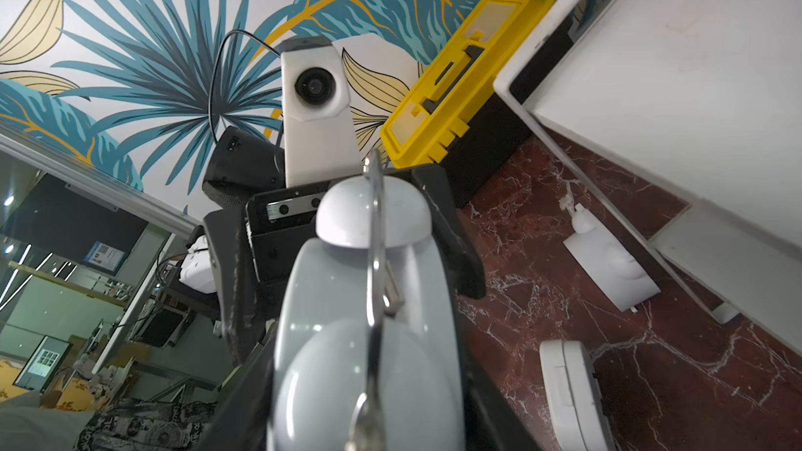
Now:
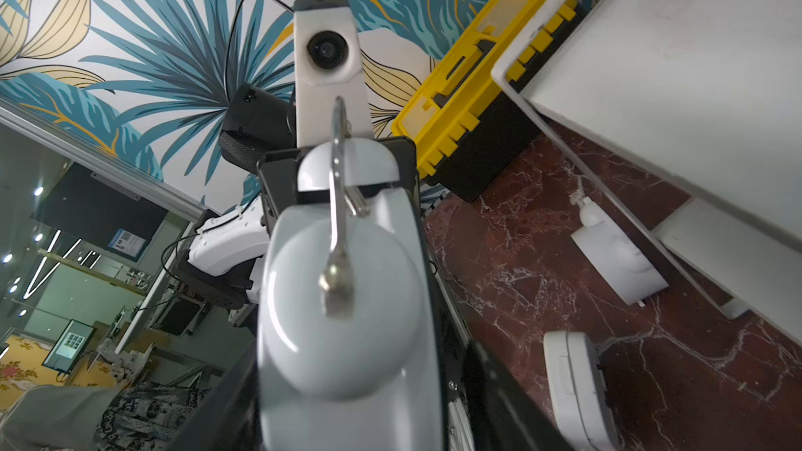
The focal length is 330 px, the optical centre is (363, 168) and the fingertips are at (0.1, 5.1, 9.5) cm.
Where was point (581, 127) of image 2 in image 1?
[592, 142]
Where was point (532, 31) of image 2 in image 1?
[537, 42]
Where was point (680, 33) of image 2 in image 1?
[694, 46]
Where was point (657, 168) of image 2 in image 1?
[674, 186]
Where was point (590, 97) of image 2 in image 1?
[599, 110]
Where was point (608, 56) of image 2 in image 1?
[615, 68]
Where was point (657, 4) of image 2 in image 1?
[665, 16]
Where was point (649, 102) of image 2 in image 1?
[666, 118]
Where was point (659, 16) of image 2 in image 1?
[669, 29]
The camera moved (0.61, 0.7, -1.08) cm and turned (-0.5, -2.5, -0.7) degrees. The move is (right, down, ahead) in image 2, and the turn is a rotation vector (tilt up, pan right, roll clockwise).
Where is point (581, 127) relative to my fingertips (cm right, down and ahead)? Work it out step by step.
Match in image 1: (592, 142)
Lens distortion: small
Without the rotation = (592, 142) rotated by (0.5, 2.5, 0.7) degrees = (615, 141)
Parallax in x = 615 − 581 = 34 px
Pixels from centre = 615 − 363 = 252 px
Depth = (focal length × move right − pixels from centre × move ahead) / parallax = (330 × 0.61 − 252 × (-1.08)) / 34 = (201.3 − (-272.16)) / 34 = 473.46 / 34 = 13.9 cm
Right of the camera = (x − centre x) × depth / focal length = (581 − 363) × 13.9 / 330 = 9.2 cm
Down from the camera = (y − centre y) × depth / focal length = (127 − 168) × 13.9 / 330 = -1.7 cm
From the fingertips = (right, down, depth) − fingertips = (9.2, -1.7, 13.9) − (0.1, 5.1, 9.5) = (9.1, -6.8, 4.4) cm
Would the fingertips close on that exact spot? no
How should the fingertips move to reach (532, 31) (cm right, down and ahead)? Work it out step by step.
Match in image 1: (537, 42)
Lens distortion: small
Without the rotation = (537, 42) rotated by (0.5, 2.5, 0.7) degrees = (558, 38)
Parallax in x = 558 − 532 = 26 px
Pixels from centre = 558 − 363 = 195 px
Depth = (focal length × move right − pixels from centre × move ahead) / parallax = (330 × 0.61 − 195 × (-1.08)) / 26 = (201.3 − (-210.6)) / 26 = 411.9 / 26 = 15.8 cm
Right of the camera ≈ 8.1 cm
Down from the camera ≈ -6.1 cm
From the fingertips = (right, down, depth) − fingertips = (8.1, -6.1, 15.8) − (0.1, 5.1, 9.5) = (8.0, -11.2, 6.3) cm
Would the fingertips close on that exact spot? no
